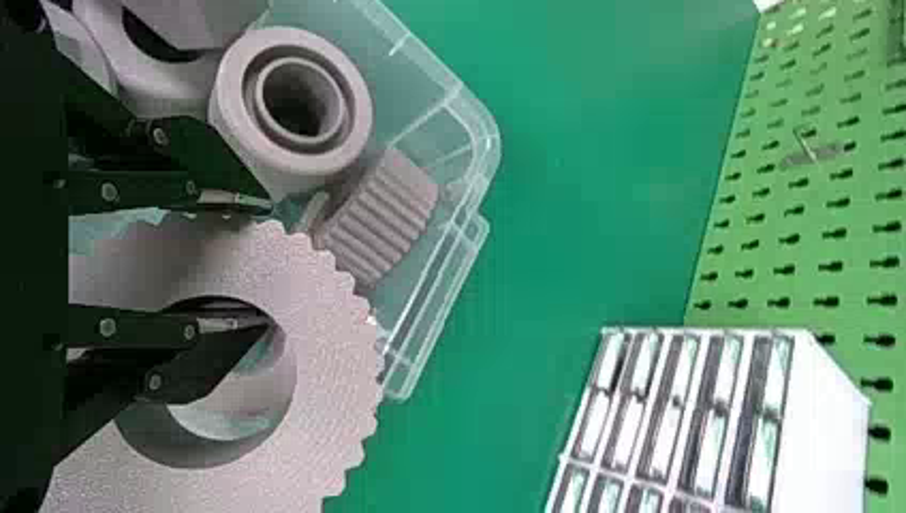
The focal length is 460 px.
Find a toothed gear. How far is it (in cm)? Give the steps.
Pixel: (368, 234)
Endpoints: (350, 193), (412, 245)
Span in pixels = √((412 − 350)² + (245 − 193)²) = 81 px
Actual span ≈ 5.7 cm
Depth = focal length × actual span / span in pixels = 460 × 5.7 / 81 = 32.4 cm
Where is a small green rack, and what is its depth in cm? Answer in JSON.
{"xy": [804, 246], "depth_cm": 60.4}
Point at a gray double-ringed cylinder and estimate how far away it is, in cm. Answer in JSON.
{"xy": [291, 112], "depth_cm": 34.1}
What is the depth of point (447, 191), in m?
0.347
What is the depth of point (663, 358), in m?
0.490
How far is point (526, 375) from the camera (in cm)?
51.2
